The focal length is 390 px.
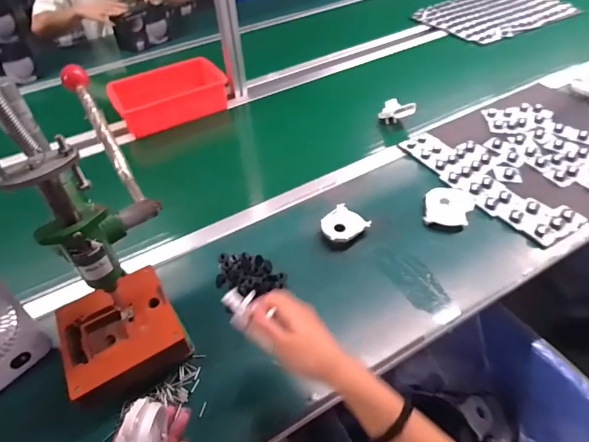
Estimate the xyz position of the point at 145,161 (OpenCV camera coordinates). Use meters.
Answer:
(-0.416, -0.168, 1.042)

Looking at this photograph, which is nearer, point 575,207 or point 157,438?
point 157,438

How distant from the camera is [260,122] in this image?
1.22 meters

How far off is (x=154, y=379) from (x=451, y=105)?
1259mm

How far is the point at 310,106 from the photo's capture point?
1280 mm

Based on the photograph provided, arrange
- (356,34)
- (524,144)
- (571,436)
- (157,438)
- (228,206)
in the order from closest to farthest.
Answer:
1. (157,438)
2. (571,436)
3. (524,144)
4. (228,206)
5. (356,34)

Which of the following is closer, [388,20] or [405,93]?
[405,93]

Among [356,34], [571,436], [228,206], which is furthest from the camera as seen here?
[356,34]

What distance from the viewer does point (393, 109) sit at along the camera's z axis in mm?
962

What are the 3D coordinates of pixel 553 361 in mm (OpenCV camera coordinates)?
(445, 240, 714)

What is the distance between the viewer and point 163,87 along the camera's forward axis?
114.7 centimetres

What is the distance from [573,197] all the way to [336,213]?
0.45 meters

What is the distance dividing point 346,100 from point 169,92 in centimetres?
59.2

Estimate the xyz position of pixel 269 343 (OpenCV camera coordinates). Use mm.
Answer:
(-29, 132, 427)

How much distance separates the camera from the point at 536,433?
80.2cm

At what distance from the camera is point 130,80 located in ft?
3.46

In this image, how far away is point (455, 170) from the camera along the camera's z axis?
0.81 meters

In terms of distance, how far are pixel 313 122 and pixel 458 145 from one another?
56.3 centimetres

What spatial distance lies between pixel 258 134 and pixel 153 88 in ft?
1.15

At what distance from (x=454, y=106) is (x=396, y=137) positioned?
49.2 cm

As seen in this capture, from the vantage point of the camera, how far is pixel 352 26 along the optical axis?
1805 mm

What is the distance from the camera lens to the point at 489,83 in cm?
133.2

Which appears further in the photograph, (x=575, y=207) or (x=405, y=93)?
(x=405, y=93)
